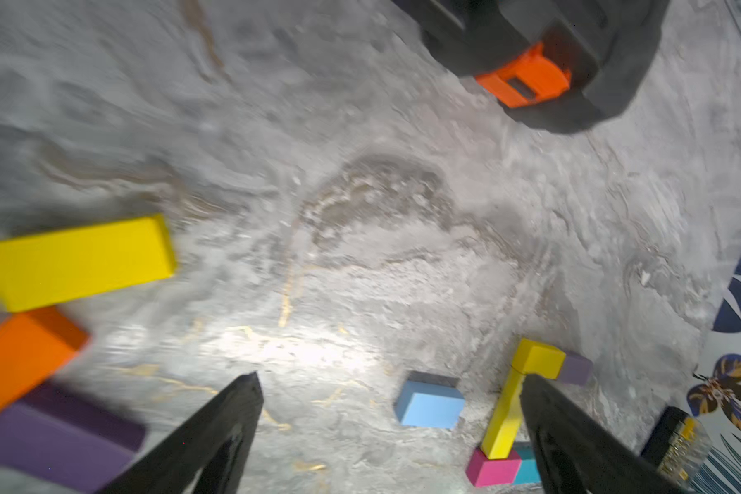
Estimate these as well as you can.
With the gripper as reference, the separate purple block at (64,441) sits to the left.
To line up on the teal block at (527,476), the camera view shows the gripper should go down.
To reach the long yellow block at (508,416), the hand has to go right.
Only counting the approach direction, the long yellow block at (508,416) is forward of the fingertip plane by 11.1 centimetres.
Going by the hand-eye camera, the hand must shift toward the separate purple block at (64,441) down.
The side offset from the fingertips to the teal block at (527,476) works out to 15.7 centimetres right.
